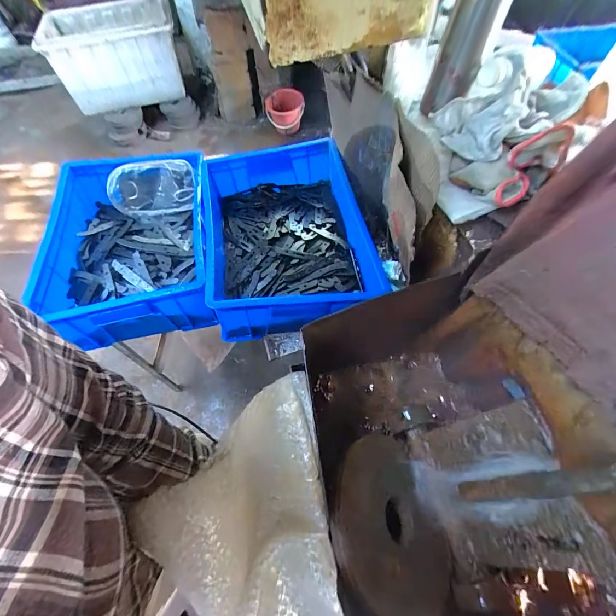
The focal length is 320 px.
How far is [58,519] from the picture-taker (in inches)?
6.60

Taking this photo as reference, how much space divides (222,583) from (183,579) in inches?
1.85

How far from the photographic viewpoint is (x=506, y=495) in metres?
0.35

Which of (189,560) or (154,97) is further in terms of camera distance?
(154,97)

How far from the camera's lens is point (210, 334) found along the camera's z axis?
105.1 centimetres

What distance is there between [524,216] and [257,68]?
5.660 feet

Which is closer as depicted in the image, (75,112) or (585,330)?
(585,330)

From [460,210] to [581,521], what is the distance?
1.137 feet

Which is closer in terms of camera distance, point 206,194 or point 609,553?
point 609,553

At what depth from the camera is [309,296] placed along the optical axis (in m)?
0.51

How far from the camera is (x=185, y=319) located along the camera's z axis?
587 millimetres

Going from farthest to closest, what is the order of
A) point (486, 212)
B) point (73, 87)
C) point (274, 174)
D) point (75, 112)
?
point (75, 112) → point (73, 87) → point (274, 174) → point (486, 212)

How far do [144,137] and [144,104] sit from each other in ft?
0.58

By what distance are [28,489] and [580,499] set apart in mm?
428

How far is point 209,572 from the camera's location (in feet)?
1.14

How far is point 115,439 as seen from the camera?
30.3 centimetres

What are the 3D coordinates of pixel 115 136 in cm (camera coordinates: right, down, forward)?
(-124.0, -109.5, 197.3)

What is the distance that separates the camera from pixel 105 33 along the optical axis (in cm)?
158.4

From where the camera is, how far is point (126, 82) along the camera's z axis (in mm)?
1796

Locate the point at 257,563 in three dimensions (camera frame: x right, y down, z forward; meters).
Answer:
(-0.064, 0.316, 0.393)

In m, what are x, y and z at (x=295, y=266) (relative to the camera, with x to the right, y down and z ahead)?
(-0.028, -0.082, 0.630)

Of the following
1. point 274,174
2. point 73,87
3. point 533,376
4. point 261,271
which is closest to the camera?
point 533,376

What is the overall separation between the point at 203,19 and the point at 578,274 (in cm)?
209.9
